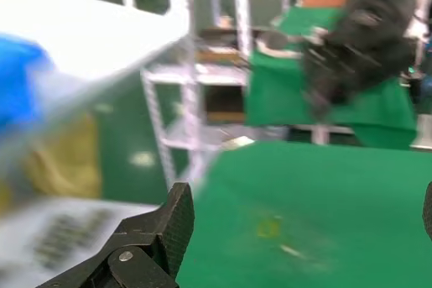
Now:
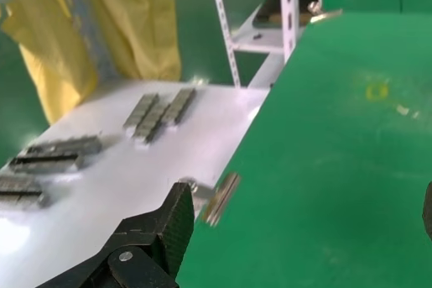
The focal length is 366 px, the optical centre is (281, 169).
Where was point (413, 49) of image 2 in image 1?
[306, 183]
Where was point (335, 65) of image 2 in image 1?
[236, 200]
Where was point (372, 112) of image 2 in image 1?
[263, 253]
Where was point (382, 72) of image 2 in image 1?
[276, 208]
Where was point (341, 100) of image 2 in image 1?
[237, 240]
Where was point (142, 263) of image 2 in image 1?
on the gripper
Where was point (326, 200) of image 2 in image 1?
out of view
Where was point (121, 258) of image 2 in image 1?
on the gripper
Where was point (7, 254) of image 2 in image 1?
out of view
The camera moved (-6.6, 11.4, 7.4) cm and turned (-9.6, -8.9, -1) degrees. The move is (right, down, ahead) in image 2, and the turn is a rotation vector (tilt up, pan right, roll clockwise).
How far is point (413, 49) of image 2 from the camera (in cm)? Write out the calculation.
Same point in image 1: (306, 183)
Lens distortion: small
With the camera's turn undone = (306, 183) rotated by (9.6, 8.9, 1) degrees = (365, 122)
Parallax in y = 122 − 49 = 73 px
Pixels from centre = 122 − 169 = -47 px
Depth = (focal length × move down − pixels from centre × move ahead) / parallax = (366 × 11.4 − (-47) × 7.4) / 73 = (4172.4 − (-347.8)) / 73 = 4520.2 / 73 = 61.9 cm
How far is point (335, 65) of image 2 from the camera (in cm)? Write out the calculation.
Same point in image 1: (236, 200)
Lens distortion: small
With the camera's turn undone = (236, 200) rotated by (9.6, 8.9, 1) degrees = (293, 138)
Parallax in y = 138 − 65 = 73 px
Pixels from centre = 138 − 169 = -31 px
Depth = (focal length × move down − pixels from centre × move ahead) / parallax = (366 × 11.4 − (-31) × 7.4) / 73 = (4172.4 − (-229.4)) / 73 = 4401.8 / 73 = 60.3 cm
